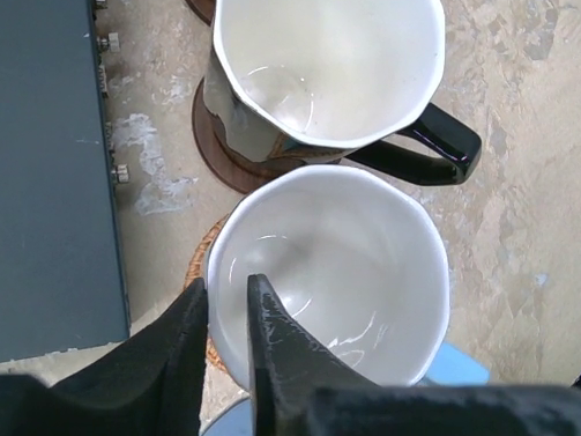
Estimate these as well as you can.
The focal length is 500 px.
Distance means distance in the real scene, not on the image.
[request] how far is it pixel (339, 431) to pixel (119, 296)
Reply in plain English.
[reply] About 201 millimetres, straight-line.
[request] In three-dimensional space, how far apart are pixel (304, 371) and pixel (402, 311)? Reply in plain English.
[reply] My estimate is 103 millimetres.
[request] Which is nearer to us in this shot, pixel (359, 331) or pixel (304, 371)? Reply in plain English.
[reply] The closer one is pixel (304, 371).
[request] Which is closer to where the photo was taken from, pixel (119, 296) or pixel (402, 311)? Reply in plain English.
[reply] Pixel (402, 311) is closest.
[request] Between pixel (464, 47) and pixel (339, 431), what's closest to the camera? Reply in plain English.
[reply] Pixel (339, 431) is nearer.
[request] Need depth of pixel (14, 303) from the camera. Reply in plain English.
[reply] Close to 206 millimetres.
